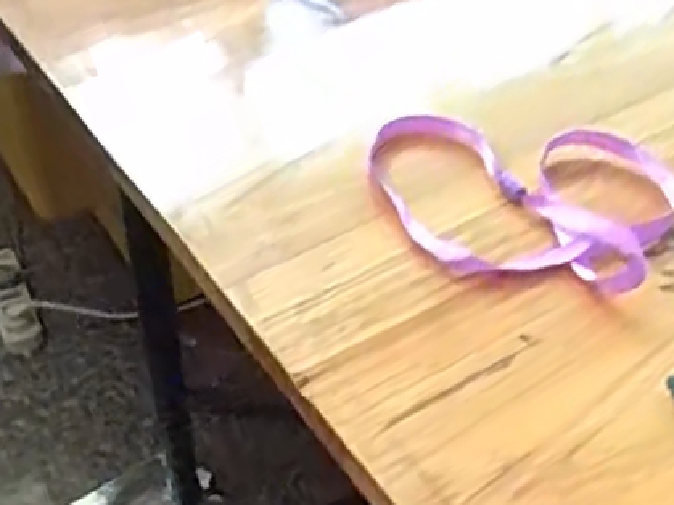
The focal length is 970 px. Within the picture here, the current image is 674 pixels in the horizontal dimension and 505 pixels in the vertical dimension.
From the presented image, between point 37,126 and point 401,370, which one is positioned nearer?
point 401,370

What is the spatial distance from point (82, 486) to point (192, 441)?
0.15 meters

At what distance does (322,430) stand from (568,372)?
99mm

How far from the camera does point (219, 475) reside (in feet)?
3.96

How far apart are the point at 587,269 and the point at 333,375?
123 mm

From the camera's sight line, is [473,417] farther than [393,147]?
No

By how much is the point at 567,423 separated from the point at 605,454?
17 mm

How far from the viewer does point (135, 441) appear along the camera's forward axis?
1.23 metres

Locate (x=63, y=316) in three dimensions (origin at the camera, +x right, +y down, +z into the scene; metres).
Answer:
(-0.391, 0.091, 1.368)

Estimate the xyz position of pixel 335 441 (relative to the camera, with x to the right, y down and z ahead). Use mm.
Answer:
(-1, 71, 363)

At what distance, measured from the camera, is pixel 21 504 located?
3.877ft

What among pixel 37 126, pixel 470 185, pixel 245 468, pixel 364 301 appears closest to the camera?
pixel 364 301

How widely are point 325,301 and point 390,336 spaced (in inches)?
1.27

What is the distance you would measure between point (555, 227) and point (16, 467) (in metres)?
0.97

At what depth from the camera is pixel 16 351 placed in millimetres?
1342

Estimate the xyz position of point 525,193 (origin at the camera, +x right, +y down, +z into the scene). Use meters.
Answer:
(0.088, -0.028, 0.461)

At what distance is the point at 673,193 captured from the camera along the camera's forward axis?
1.518ft

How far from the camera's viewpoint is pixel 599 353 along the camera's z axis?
39.2cm

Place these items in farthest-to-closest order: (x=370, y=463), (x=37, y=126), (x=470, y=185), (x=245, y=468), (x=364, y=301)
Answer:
(x=245, y=468)
(x=37, y=126)
(x=470, y=185)
(x=364, y=301)
(x=370, y=463)

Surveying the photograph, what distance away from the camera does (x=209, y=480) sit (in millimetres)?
1204

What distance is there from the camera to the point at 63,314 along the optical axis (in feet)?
4.49

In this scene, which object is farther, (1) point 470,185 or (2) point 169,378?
(2) point 169,378

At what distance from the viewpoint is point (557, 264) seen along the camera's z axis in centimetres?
42.7
